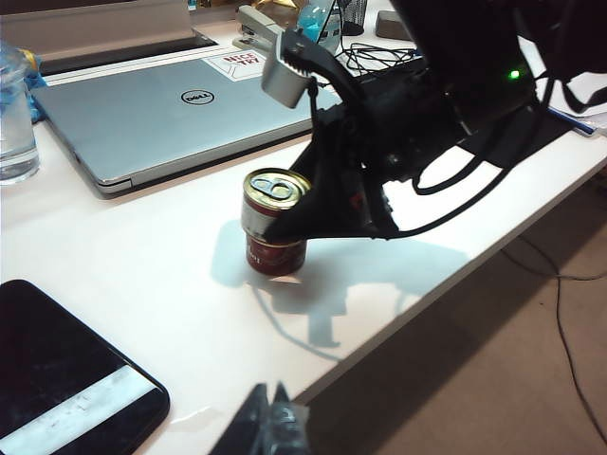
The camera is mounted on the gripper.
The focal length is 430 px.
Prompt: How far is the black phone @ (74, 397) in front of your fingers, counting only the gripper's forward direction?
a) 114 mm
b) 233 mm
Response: a)

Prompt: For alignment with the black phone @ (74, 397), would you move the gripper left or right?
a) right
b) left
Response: b)

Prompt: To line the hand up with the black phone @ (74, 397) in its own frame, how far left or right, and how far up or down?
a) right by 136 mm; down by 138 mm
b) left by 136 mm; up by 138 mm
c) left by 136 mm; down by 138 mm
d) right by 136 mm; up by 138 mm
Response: c)

